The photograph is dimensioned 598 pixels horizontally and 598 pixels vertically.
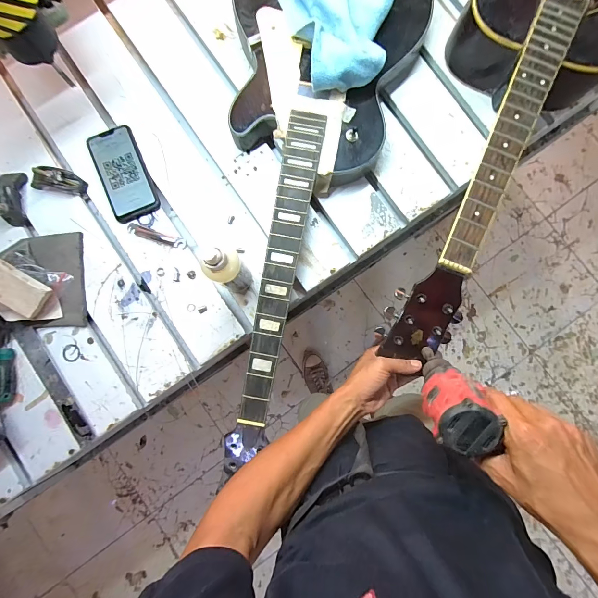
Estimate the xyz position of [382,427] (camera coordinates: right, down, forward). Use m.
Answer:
(0.130, 0.199, 0.500)

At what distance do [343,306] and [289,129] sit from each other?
2.905ft

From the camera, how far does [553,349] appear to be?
4.204 feet

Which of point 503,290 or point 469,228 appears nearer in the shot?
point 469,228

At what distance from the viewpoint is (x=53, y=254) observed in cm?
51.4

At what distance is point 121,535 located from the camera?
1224mm

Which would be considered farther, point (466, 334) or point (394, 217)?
point (466, 334)

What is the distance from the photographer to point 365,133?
49.5 cm

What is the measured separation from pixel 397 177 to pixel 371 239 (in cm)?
11.6

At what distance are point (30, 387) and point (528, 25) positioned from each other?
905 millimetres

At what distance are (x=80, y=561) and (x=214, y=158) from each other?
1.563 metres

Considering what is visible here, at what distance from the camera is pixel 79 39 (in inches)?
22.13

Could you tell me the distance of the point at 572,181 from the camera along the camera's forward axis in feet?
4.346

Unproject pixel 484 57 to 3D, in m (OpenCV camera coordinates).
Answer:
(0.286, -0.372, 0.498)

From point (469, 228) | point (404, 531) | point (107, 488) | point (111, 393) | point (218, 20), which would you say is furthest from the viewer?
point (107, 488)

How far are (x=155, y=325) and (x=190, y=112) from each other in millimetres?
367

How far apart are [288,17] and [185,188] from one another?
303 mm

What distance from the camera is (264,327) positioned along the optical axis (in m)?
0.488

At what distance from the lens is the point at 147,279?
52.8 centimetres

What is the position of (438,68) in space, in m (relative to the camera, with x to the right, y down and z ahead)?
(0.238, -0.394, 0.550)

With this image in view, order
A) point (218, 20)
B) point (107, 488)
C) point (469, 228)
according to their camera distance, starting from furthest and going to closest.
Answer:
point (107, 488)
point (218, 20)
point (469, 228)

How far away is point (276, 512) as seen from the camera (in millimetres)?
364
